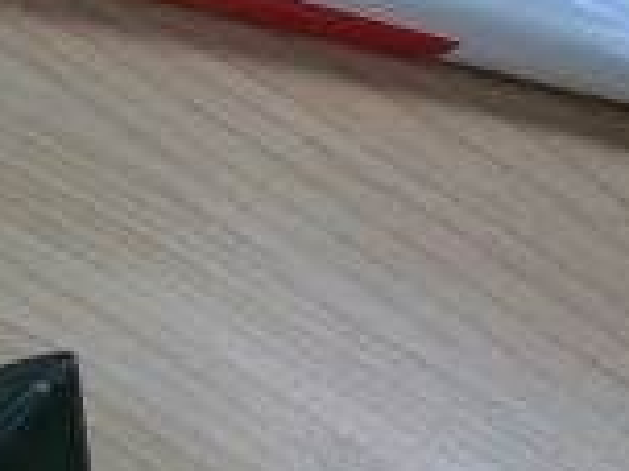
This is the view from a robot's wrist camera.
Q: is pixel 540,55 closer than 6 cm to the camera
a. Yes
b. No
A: b. No
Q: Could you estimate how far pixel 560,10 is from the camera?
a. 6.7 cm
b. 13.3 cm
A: b. 13.3 cm
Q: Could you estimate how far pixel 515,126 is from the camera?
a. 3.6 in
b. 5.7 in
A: b. 5.7 in
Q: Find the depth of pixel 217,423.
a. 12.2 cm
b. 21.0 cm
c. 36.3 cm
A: a. 12.2 cm
